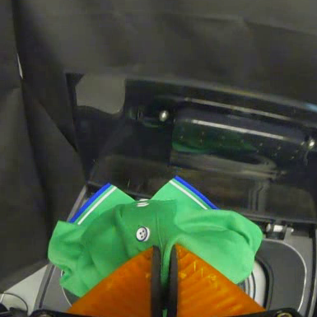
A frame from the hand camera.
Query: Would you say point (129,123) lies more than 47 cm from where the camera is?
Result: no
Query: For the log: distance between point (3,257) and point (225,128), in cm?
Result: ~93.4 cm
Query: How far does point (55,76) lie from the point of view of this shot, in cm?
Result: ~66.6 cm
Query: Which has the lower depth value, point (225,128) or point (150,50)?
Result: point (225,128)
